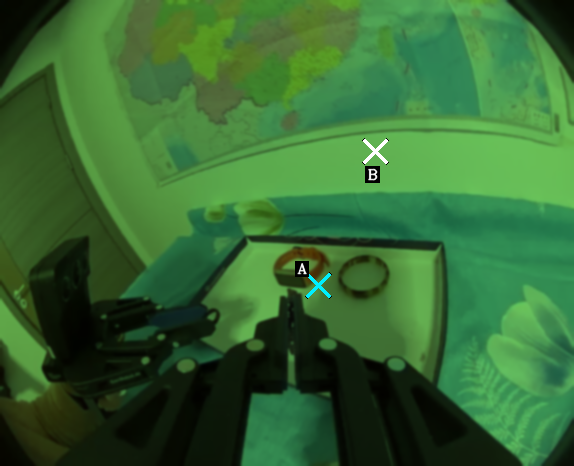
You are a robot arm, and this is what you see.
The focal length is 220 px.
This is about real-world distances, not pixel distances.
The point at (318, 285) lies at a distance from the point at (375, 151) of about 7.9 inches.
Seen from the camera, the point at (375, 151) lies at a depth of 10.6 inches.
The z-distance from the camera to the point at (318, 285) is 10.5 inches.
